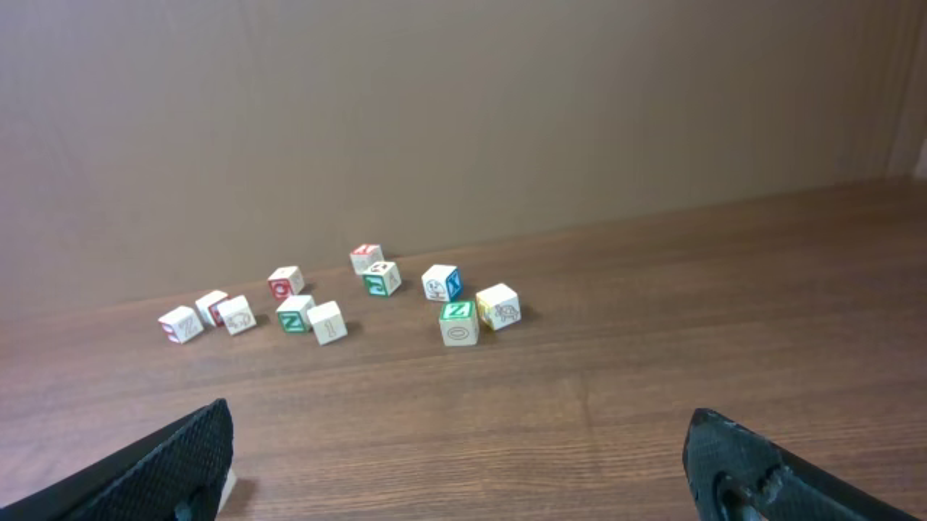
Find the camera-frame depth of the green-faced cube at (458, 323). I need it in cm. 43.0 cm.
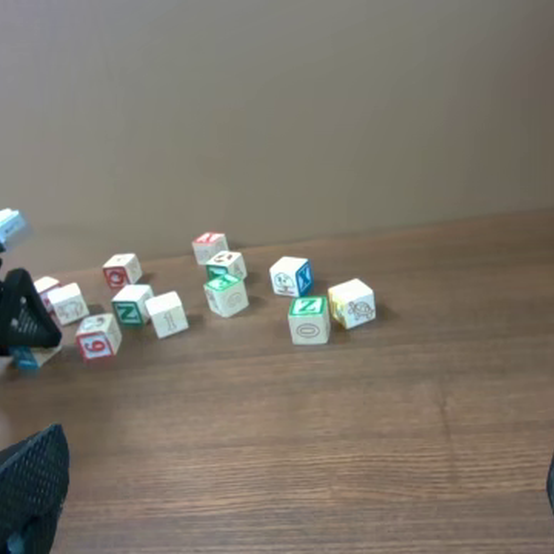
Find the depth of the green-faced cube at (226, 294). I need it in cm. 49.2 cm.
